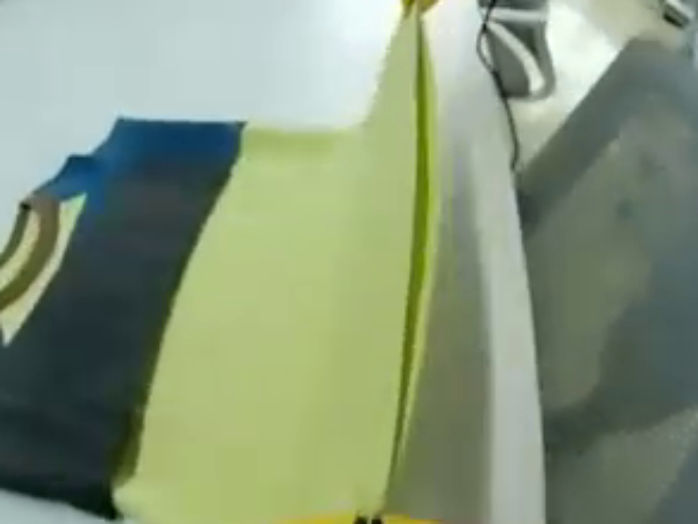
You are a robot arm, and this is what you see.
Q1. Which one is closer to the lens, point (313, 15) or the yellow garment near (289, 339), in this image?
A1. Going with the yellow garment near (289, 339).

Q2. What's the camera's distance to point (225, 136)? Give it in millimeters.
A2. It's roughly 438 mm from the lens.

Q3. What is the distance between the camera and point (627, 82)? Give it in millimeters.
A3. It's roughly 313 mm from the lens.

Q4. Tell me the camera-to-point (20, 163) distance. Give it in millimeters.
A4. Approximately 456 mm.

